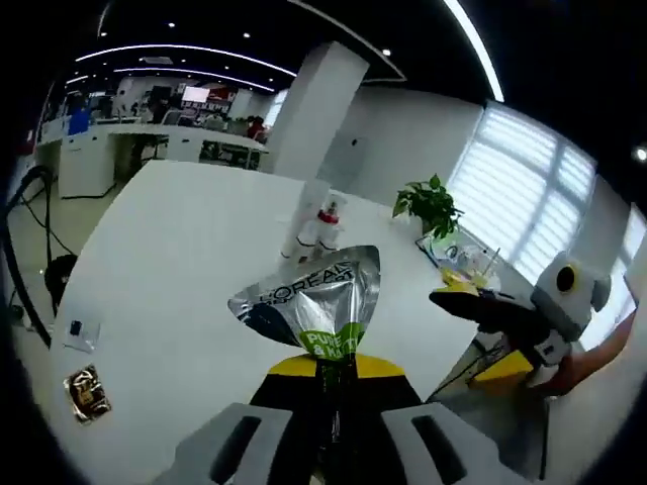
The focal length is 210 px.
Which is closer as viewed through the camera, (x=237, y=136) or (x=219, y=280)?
(x=219, y=280)

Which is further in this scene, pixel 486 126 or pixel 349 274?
pixel 486 126

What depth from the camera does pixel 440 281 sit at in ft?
2.513

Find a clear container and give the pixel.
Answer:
(460, 265)

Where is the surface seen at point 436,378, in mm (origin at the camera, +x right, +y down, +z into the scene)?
(192, 228, 318)

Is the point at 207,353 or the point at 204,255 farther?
the point at 204,255

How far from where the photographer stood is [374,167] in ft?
9.639

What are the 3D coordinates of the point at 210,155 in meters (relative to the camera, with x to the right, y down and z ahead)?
(-2.561, -2.106, 3.561)

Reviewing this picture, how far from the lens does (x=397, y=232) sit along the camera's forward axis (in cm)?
111.9

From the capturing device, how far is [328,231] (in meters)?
0.393

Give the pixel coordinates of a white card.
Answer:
[76, 331]

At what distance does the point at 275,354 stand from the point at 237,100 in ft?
21.475

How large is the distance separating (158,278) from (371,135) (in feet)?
11.256

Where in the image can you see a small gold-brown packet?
[86,392]

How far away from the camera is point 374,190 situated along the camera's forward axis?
2.948 metres

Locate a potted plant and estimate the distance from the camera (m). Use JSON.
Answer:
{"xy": [430, 207], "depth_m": 0.995}

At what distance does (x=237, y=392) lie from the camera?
7.25 inches

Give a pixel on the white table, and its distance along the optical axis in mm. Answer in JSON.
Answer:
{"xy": [173, 263], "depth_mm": 292}

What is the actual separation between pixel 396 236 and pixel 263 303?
3.209 feet

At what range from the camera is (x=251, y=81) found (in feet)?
13.415

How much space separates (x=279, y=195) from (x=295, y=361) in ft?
2.644

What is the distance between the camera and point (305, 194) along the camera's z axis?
0.346 metres
